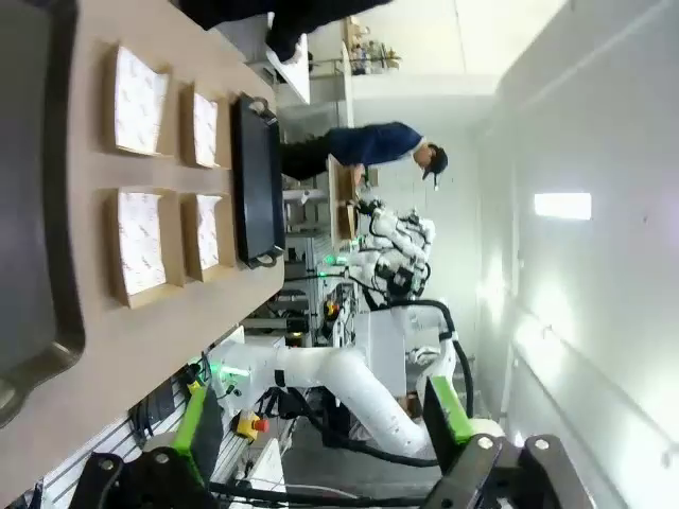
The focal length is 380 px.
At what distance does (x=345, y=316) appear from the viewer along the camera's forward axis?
3.073 m

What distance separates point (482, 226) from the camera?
192.33 inches

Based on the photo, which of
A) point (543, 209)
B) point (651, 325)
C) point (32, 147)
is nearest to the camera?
point (32, 147)

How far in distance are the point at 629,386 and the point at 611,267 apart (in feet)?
2.512

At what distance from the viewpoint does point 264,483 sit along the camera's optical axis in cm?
107.9

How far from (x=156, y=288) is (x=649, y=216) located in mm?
2269

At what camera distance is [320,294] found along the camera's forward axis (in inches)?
103.34

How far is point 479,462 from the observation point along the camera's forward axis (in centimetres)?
8.9

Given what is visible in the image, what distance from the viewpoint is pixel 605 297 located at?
209.2 centimetres

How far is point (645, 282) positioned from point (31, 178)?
246.4 cm

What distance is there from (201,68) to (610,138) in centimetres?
239.5

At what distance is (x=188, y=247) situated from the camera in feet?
1.932

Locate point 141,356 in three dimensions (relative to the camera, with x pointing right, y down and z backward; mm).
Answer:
(-258, 128, -466)

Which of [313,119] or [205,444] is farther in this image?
[313,119]

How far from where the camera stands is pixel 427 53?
4.034m

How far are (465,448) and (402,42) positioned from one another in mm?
4875

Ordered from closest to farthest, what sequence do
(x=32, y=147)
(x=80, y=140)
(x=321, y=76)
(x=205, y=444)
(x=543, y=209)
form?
(x=205, y=444)
(x=32, y=147)
(x=80, y=140)
(x=543, y=209)
(x=321, y=76)

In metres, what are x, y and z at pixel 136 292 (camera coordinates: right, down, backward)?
(-0.259, 0.040, -0.462)

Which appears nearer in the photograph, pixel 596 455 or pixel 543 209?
pixel 596 455

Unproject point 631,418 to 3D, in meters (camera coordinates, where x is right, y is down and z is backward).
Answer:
(1.755, 0.917, -1.632)

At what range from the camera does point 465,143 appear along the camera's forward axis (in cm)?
477.8

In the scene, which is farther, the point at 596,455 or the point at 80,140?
the point at 596,455

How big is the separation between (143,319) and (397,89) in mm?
4070
